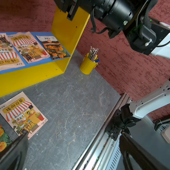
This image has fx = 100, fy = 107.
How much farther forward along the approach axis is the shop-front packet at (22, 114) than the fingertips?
It's 23.8 cm.
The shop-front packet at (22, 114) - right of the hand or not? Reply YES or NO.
NO
